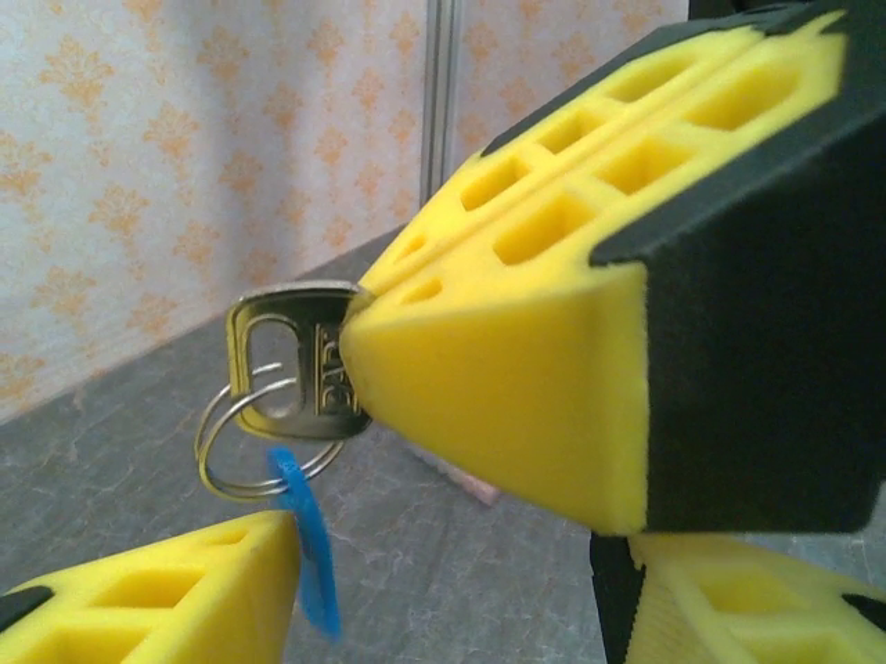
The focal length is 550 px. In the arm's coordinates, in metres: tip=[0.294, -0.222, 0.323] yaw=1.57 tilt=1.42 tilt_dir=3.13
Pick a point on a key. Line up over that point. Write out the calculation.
Key: pixel (327, 411)
Going straight down, the gripper lands at: (443, 534)
Error right in the image ~ -0.018 m
Error up in the image ~ -0.001 m
Image right, in the arm's axes = (cos(yaw), sin(yaw)) = (cos(1.57), sin(1.57)) = (0.001, 1.000)
Image up, in the arm's axes = (-sin(yaw), cos(yaw)) = (-1.000, 0.001)
Move = error right * image right + error up * image up = -0.018 * (0.001, 1.000) + (-0.001) * (-1.000, 0.001) = (0.001, -0.018) m
New position = tip + move = (0.294, -0.222) + (0.001, -0.018) = (0.295, -0.240) m
Distance to move = sqrt(0.001**2 + (-0.018)**2) = 0.018 m
Already lined up (within 0.02 m)? 0.018 < 0.02, so yes
